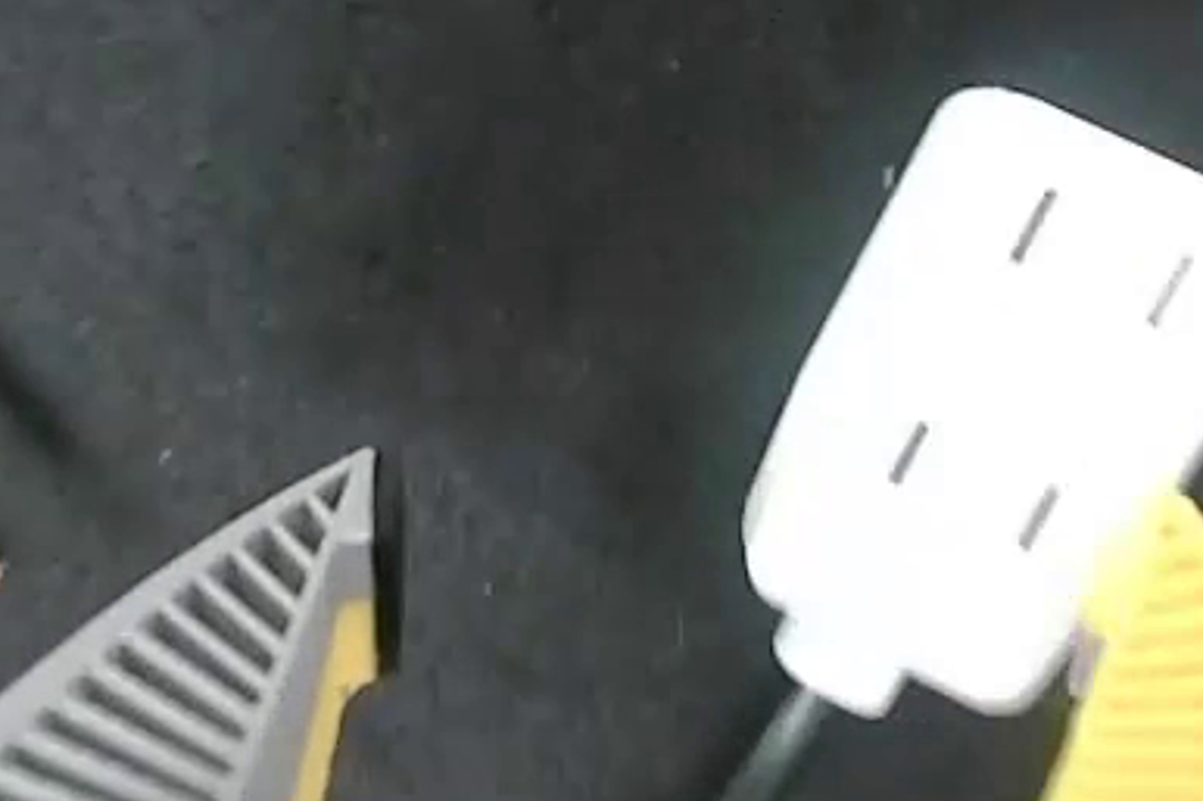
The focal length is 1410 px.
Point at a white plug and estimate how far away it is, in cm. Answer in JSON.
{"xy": [1061, 313], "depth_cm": 12.0}
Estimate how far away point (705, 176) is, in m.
0.142
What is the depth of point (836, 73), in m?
0.140
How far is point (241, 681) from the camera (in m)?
0.097
